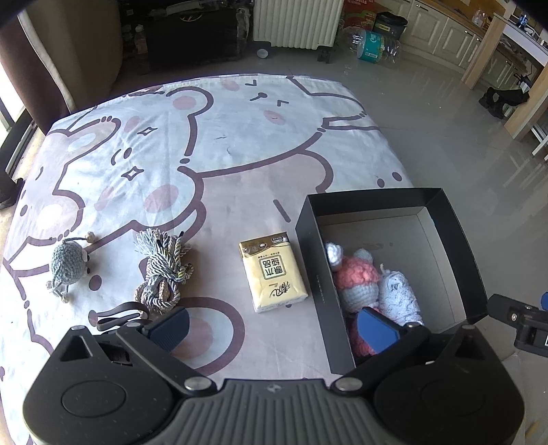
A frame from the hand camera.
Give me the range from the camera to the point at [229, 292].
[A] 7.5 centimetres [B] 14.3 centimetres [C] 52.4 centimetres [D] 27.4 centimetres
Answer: D
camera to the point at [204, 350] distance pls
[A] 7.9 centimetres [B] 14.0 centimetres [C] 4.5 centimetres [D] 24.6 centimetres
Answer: D
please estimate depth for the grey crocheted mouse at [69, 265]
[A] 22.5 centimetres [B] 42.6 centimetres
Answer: A
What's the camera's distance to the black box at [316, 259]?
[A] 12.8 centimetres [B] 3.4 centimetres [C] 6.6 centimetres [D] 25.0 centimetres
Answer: D
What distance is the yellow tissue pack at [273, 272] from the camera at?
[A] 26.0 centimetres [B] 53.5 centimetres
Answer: A
